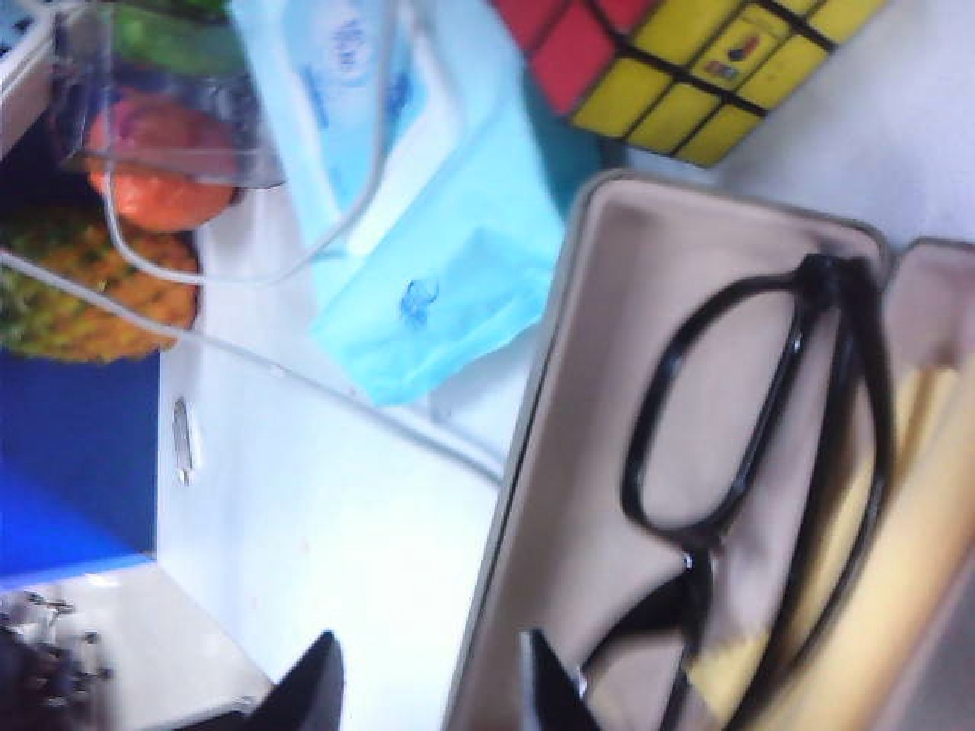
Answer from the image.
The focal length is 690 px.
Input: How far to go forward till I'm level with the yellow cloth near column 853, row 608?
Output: It's 0.9 in.
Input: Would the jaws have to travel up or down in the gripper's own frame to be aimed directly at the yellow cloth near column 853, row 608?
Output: Go down.
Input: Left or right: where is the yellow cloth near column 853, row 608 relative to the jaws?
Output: It's right for the yellow cloth near column 853, row 608.
